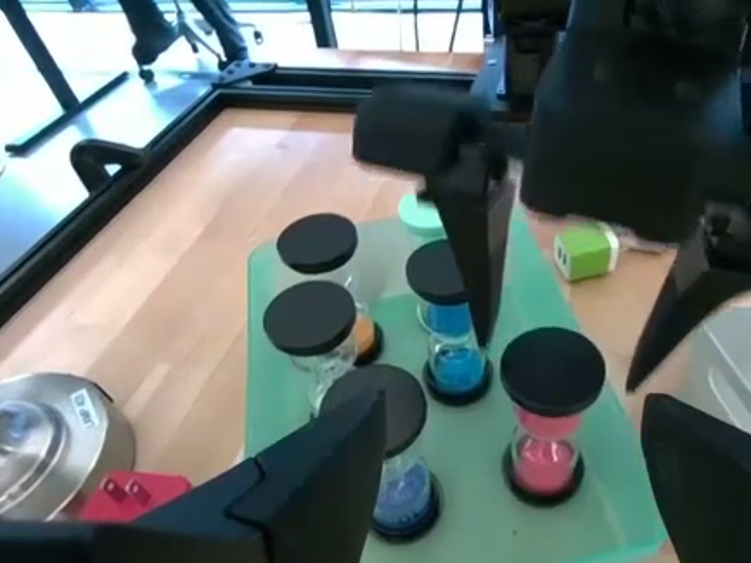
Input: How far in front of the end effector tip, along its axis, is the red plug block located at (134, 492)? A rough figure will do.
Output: Close to 12 cm.
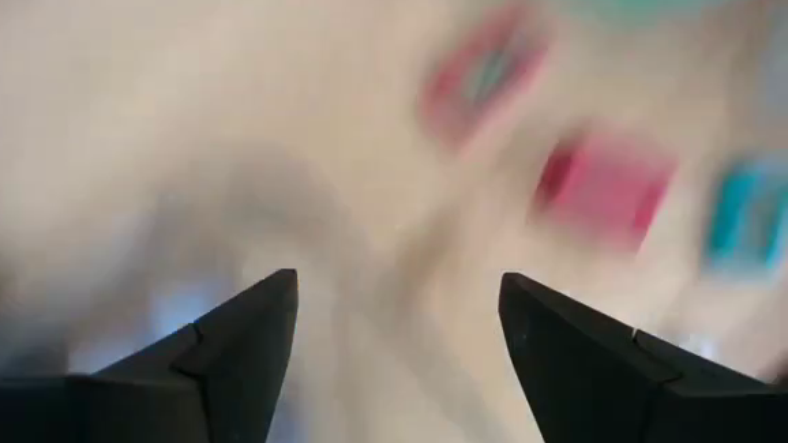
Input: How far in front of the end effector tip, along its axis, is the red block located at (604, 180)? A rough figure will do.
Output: Close to 13 cm.
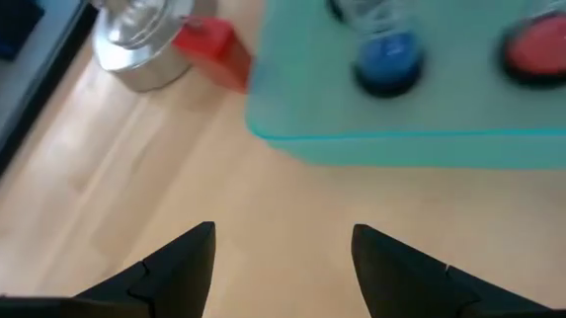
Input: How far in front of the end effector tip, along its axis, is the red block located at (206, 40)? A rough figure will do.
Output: Close to 15 cm.
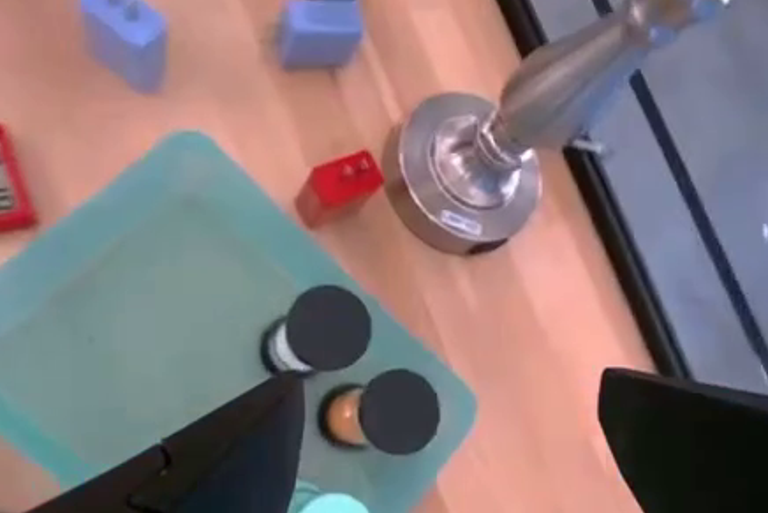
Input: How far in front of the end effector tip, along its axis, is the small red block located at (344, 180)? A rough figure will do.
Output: Close to 29 cm.
